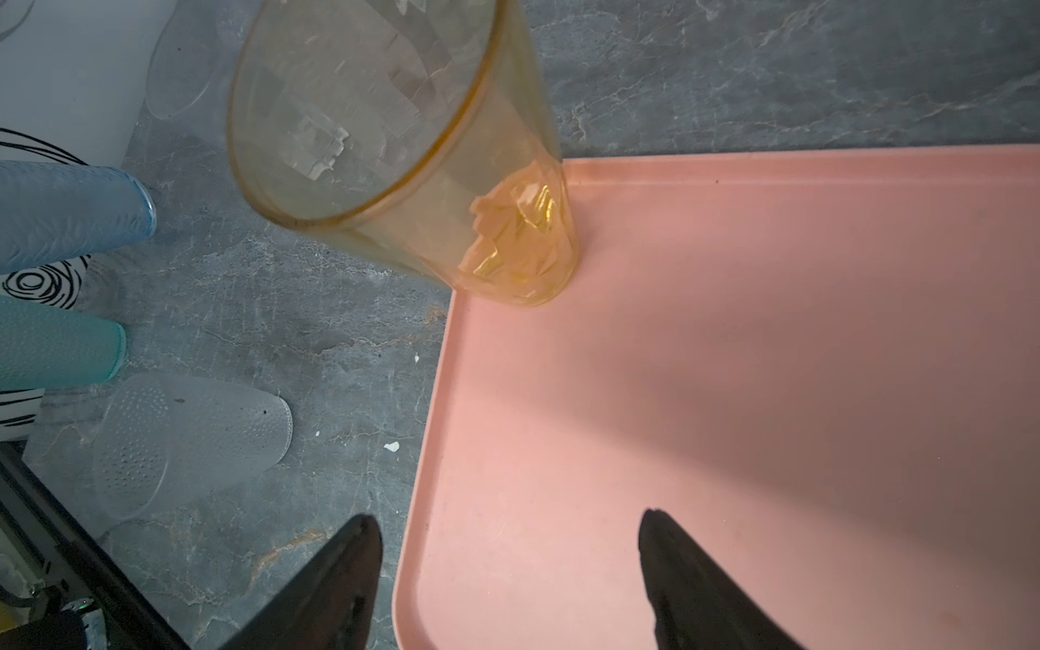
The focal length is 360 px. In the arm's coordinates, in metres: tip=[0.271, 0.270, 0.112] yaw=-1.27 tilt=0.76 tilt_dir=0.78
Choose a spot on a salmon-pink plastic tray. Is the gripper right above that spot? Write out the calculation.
Salmon-pink plastic tray: pixel (774, 373)
Going straight down, the gripper lands at: (583, 466)
Error right in the image ≈ 0.086 m
Error up in the image ≈ 0.041 m
Image right, in the arm's axes = (cos(yaw), sin(yaw)) = (cos(-1.27), sin(-1.27)) = (0.296, -0.955)
Image up, in the arm's axes = (-sin(yaw), cos(yaw)) = (0.955, 0.296)
Move = error right · image right + error up · image up = 0.086 · (0.296, -0.955) + 0.041 · (0.955, 0.296) = (0.065, -0.070) m
Target = tip + move = (0.271, 0.270) + (0.065, -0.070) = (0.336, 0.200) m
Length of the move = √(0.065² + (-0.070)²) = 0.096 m
Lined up (within 0.02 m)? 0.096 ≥ 0.02, so no
